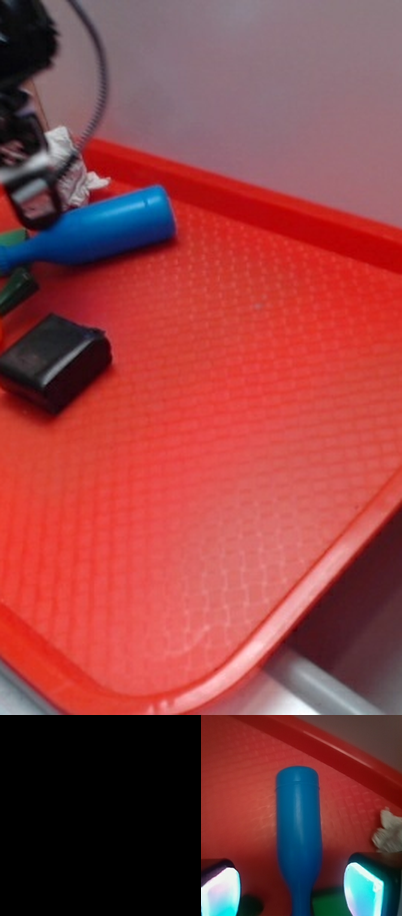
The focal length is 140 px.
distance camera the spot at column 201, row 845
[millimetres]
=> 119 millimetres
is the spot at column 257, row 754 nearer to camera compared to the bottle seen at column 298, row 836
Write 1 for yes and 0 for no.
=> 0
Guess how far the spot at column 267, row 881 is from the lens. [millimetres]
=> 120 millimetres
